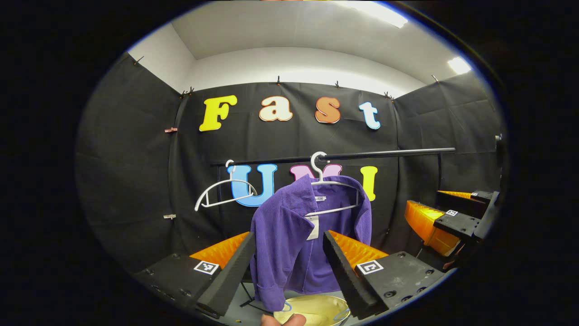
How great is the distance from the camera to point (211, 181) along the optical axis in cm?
90.2

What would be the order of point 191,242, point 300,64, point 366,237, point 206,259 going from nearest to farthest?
point 206,259 → point 366,237 → point 191,242 → point 300,64

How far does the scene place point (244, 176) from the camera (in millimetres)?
912

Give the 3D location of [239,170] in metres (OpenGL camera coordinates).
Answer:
(-0.329, -0.040, -0.909)

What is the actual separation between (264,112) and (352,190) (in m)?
0.847

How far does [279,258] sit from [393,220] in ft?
3.530

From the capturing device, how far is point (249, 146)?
0.937 metres

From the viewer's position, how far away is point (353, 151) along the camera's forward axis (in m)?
0.981

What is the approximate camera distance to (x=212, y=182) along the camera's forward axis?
0.901 meters

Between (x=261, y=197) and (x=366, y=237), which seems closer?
(x=366, y=237)

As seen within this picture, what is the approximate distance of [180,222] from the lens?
31.70 inches

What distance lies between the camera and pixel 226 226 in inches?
35.24

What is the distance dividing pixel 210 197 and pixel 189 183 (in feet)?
0.676

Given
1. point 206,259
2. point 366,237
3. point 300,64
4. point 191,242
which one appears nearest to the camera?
point 206,259

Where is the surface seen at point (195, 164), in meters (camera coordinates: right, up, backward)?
(-0.683, 0.008, -0.889)

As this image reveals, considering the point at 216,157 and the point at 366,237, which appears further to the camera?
the point at 216,157

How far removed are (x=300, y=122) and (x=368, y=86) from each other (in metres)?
1.045

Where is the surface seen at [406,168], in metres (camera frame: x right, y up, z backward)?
(0.899, -0.031, -0.848)

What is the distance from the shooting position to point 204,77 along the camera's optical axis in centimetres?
105.2

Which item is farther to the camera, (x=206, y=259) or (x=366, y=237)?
(x=366, y=237)

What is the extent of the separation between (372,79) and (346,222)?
1.742 meters

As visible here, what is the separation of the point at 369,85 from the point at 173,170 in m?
2.074

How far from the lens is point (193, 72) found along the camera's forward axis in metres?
1.037
